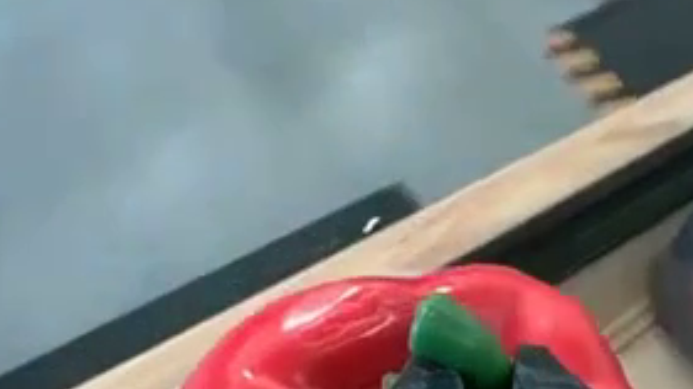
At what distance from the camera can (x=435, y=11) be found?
152.2 centimetres

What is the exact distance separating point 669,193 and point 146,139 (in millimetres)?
1124

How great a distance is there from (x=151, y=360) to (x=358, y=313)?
0.126 meters

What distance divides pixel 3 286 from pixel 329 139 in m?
0.538

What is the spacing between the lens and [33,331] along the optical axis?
3.655 ft

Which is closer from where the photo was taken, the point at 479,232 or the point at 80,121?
the point at 479,232

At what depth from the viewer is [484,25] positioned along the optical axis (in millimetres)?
1517

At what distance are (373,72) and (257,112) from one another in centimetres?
22.2

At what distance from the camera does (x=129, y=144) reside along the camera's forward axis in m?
1.293

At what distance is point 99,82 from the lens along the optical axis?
134.9 cm

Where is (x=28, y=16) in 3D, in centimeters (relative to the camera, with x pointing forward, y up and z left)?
(140.8, 29.7, 53.2)

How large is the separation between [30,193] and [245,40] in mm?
446

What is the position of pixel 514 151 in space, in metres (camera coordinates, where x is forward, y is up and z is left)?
(1.366, 0.073, -0.289)

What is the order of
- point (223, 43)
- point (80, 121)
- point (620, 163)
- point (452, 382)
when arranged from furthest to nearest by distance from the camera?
1. point (223, 43)
2. point (80, 121)
3. point (620, 163)
4. point (452, 382)

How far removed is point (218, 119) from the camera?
1337 mm

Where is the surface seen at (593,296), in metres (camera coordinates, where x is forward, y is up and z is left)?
(0.255, -0.034, -0.081)

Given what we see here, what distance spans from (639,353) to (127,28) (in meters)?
1.300

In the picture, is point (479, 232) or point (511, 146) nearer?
point (479, 232)

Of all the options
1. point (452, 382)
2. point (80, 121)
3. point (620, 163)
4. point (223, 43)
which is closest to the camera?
point (452, 382)

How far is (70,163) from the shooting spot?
4.144 ft

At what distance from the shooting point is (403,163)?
132.9cm

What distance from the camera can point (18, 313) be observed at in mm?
1125
